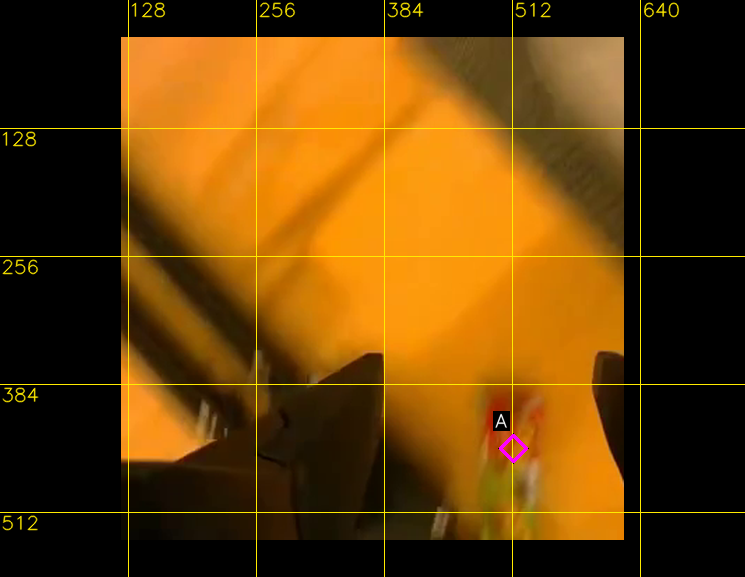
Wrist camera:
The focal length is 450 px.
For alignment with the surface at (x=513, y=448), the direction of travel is right.
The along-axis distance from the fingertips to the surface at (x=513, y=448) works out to 4.7 inches.
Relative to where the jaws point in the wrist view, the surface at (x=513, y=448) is 4.7 inches down.
